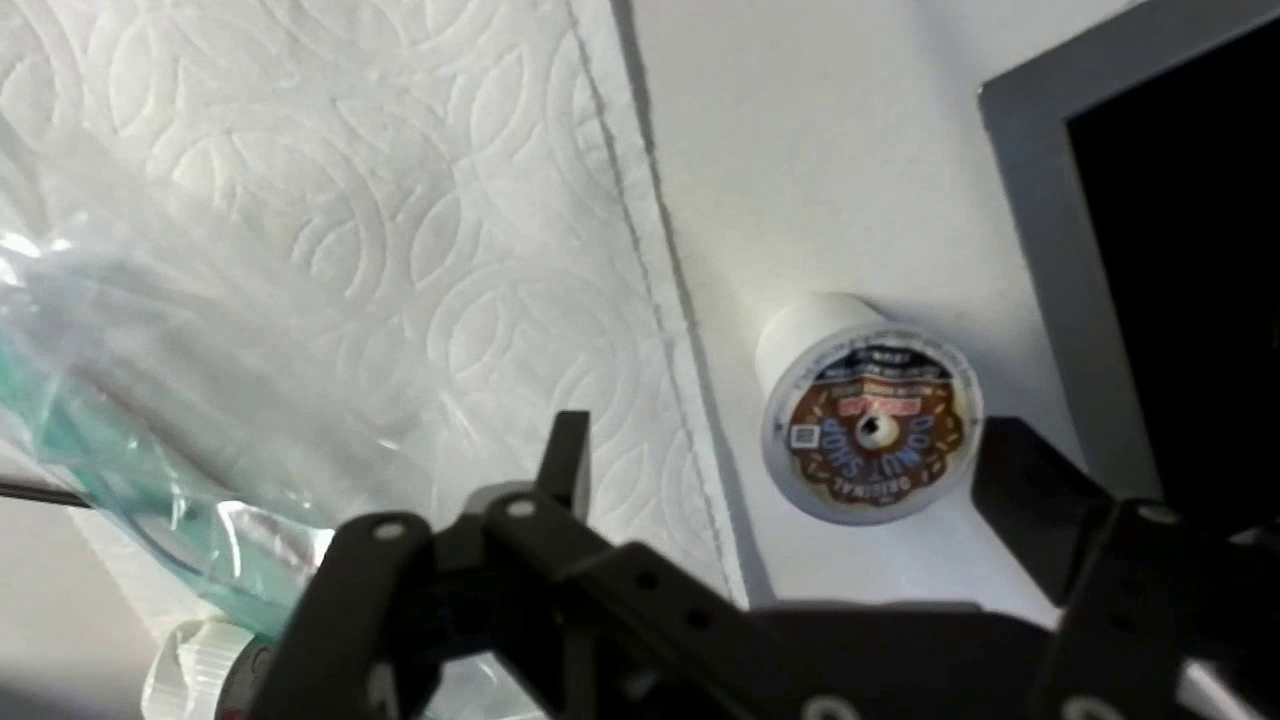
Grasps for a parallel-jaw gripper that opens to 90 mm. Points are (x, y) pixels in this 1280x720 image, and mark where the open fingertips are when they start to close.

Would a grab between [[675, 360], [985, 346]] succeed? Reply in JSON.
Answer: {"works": true}

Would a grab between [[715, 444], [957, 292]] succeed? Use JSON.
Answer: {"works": true}

